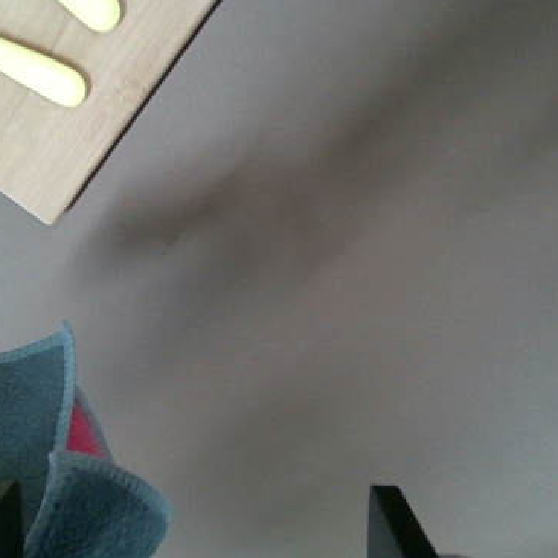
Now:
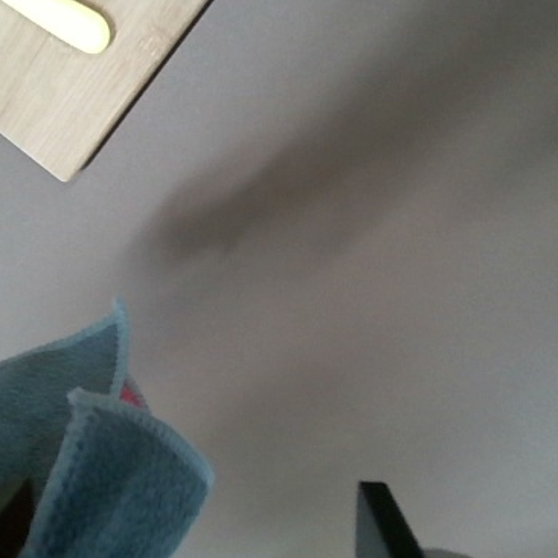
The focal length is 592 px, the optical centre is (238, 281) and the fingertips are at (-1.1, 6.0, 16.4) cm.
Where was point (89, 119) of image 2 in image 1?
[69, 166]
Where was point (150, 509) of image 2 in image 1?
out of view
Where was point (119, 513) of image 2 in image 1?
out of view
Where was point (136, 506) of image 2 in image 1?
[108, 557]
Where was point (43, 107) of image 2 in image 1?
[26, 156]
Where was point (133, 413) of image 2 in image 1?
[108, 470]
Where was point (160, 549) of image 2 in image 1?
out of view
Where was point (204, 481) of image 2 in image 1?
[167, 524]
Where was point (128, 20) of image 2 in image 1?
[103, 75]
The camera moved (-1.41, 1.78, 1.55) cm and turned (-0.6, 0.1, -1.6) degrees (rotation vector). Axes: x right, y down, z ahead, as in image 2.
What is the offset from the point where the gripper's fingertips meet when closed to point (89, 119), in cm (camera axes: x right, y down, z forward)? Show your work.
In image 1: (69, 166)
Lens distortion: small
Without the rotation = (69, 166) rotated by (0.6, -0.1, 1.6) degrees = (71, 155)
Parallax in y = 155 - 119 = 36 px
Pixels from centre = 155 - 281 = -126 px
Depth = (focal length * move down - pixels from centre * move ahead) / parallax = (592 * 1.78 - (-126) * 1.55) / 36 = (1053.76 - (-195.3)) / 36 = 1249.06 / 36 = 34.7 cm
Right of the camera = (x - centre x) * depth / focal length = (89 - 238) * 34.7 / 592 = -8.7 cm
Down from the camera = (y - centre y) * depth / focal length = (119 - 281) * 34.7 / 592 = -9.5 cm
From the fingertips = (right, down, depth) - fingertips = (-8.7, -9.5, 34.7) - (-1.1, 6.0, 16.4) = (-7.6, -15.5, 18.3) cm
Would closing now pinch that exact spot? no
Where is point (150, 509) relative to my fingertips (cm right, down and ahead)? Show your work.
In image 1: out of view, so can't triangulate
Estimated depth ≈ 15.7 cm
Right of the camera = (x - centre x) * depth / focal length = (150 - 238) * 15.7 / 592 = -2.3 cm
Down from the camera = (y - centre y) * depth / focal length = (509 - 281) * 15.7 / 592 = 6.0 cm
From the fingertips = (right, down, depth) - fingertips = (-2.3, 6.0, 15.7) - (-1.1, 6.0, 16.4) = (-1.2, 0.0, -0.7) cm
Would closing now pinch that exact spot? yes
